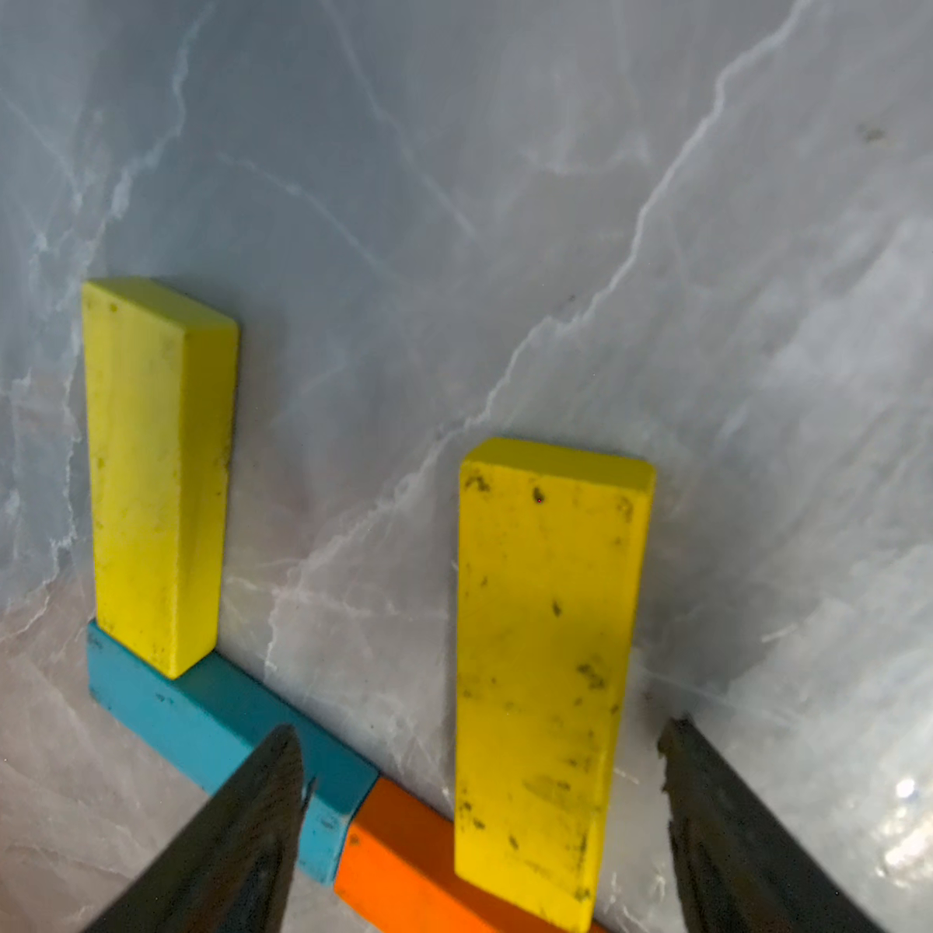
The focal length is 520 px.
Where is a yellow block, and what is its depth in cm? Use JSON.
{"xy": [555, 507], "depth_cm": 8.0}
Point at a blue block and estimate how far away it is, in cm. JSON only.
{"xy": [202, 717], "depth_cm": 13.6}
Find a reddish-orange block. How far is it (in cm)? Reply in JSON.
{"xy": [400, 885], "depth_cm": 12.5}
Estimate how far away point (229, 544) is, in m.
0.136
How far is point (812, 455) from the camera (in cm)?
7.8
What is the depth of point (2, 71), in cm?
12.0
